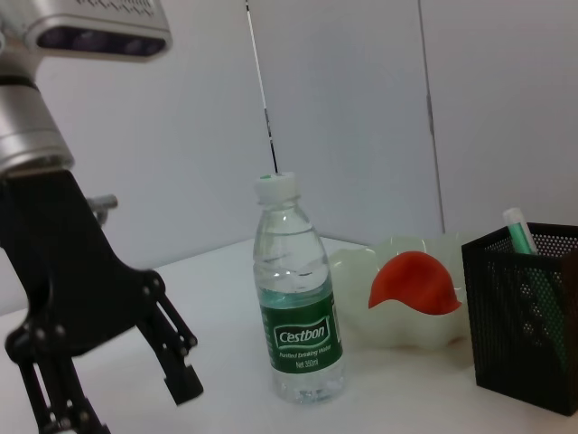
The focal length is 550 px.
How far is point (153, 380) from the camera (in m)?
0.512
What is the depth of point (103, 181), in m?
0.872
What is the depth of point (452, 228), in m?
0.694
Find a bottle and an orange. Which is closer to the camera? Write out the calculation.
Bottle: at (296, 306), depth ≈ 40.6 cm
Orange: at (412, 283), depth ≈ 50.0 cm
Compare the depths: 40.6 < 50.0
Closer to the camera: bottle
